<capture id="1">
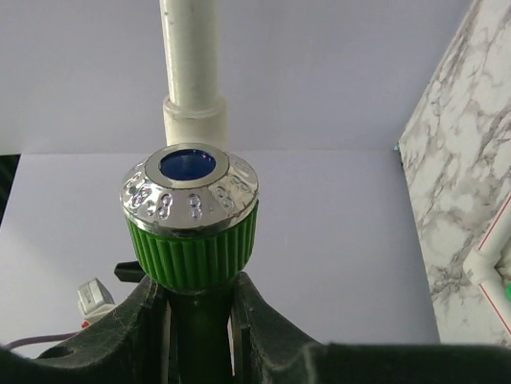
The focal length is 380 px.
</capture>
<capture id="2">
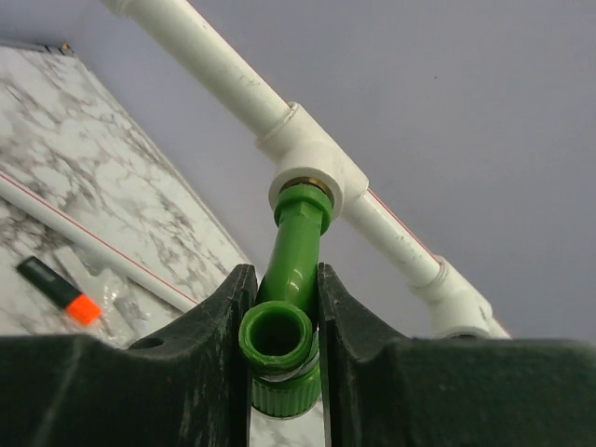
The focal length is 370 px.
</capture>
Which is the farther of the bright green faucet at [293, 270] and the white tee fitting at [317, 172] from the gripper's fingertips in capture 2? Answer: white tee fitting
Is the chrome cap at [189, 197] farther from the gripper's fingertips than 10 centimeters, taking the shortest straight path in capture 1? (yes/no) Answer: No.
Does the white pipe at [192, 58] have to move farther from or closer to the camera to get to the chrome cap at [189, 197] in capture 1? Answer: closer
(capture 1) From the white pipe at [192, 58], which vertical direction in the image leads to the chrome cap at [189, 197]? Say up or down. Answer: down
